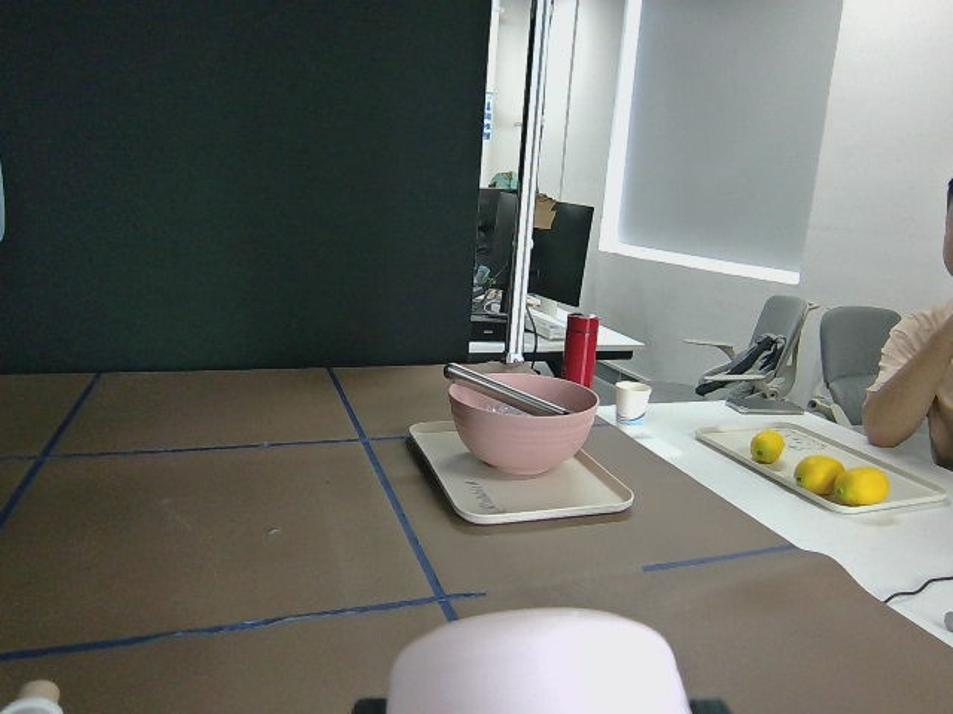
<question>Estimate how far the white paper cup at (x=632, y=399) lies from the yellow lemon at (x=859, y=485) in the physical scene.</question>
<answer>43.5 cm.</answer>
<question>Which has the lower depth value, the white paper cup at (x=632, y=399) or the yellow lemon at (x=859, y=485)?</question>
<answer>The yellow lemon.</answer>
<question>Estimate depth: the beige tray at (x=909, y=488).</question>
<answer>117.5 cm.</answer>
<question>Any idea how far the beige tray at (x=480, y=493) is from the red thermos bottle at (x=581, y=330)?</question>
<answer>61.7 cm.</answer>
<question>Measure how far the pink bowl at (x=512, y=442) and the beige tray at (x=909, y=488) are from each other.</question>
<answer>79.0 cm.</answer>
